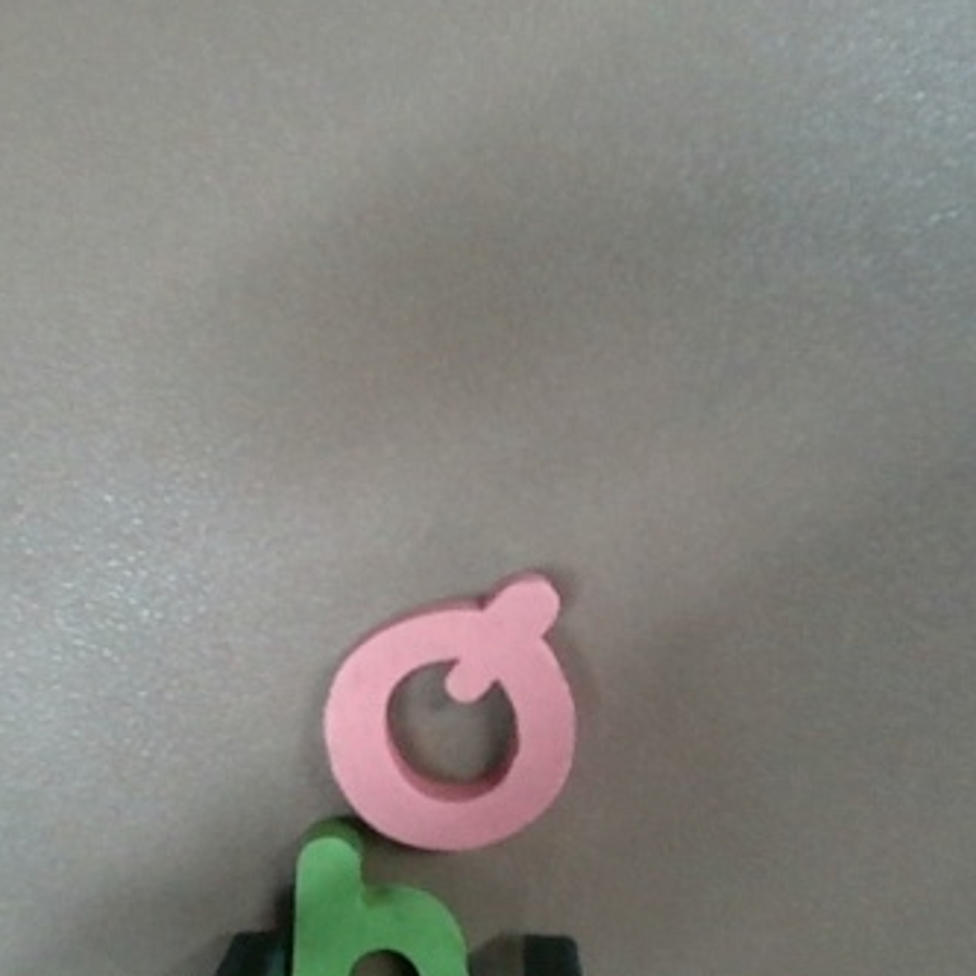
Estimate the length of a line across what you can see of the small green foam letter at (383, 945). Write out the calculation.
Physical span ≈ 2.3 cm
Opposite edges: (293, 941), (463, 950)
Span in pixels = √((463 − 293)² + (950 − 941)²) = 170 px
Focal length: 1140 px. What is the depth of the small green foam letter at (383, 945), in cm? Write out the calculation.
Distance = focal length × physical span / span in pixels = 1140 × 2.3 / 170 = 15.4 cm
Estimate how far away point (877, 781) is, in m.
0.158
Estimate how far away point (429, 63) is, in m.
0.145
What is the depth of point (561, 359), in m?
0.150
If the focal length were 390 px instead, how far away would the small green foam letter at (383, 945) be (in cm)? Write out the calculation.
Distance = focal length × physical span / span in pixels = 390 × 2.3 / 170 = 5.3 cm
